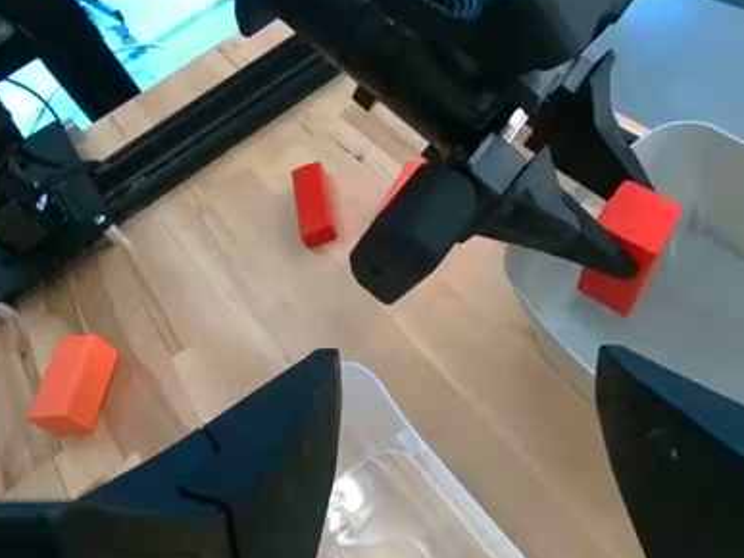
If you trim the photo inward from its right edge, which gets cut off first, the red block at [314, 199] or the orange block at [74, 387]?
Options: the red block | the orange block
the red block
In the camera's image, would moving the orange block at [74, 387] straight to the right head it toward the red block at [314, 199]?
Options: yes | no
yes
